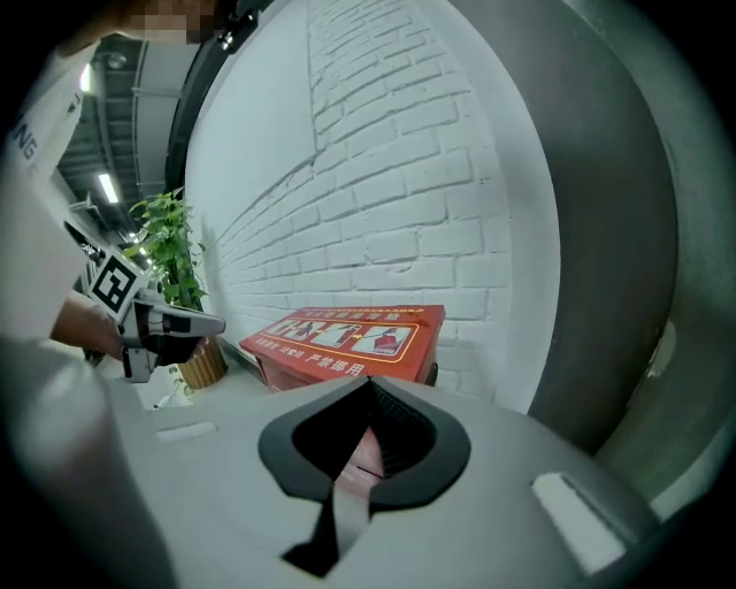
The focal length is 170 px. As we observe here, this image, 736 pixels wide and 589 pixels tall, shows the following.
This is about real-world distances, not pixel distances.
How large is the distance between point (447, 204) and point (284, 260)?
508 mm

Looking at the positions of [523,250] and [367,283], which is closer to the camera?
[523,250]

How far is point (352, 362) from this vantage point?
17.9 cm

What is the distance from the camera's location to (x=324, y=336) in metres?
0.254

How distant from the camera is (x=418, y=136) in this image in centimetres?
25.5

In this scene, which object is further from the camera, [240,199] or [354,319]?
[240,199]

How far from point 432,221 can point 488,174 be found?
126mm

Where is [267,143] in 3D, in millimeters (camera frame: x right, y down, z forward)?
(-366, -536, 456)

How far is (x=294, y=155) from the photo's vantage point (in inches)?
16.06

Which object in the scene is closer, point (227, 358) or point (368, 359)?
point (368, 359)

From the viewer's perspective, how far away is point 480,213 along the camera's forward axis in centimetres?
24.6

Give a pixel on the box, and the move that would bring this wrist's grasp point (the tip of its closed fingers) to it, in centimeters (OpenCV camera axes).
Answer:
[344, 337], offset (-2.8, 1.1, 13.1)

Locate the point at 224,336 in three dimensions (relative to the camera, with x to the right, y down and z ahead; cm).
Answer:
(-144.4, 44.3, 141.8)

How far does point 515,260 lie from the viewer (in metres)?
0.233

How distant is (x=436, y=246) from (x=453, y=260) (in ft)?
0.131

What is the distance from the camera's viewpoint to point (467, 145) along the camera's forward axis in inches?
8.65

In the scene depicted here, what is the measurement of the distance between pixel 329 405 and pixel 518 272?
322mm

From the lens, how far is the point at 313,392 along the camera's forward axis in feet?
0.273
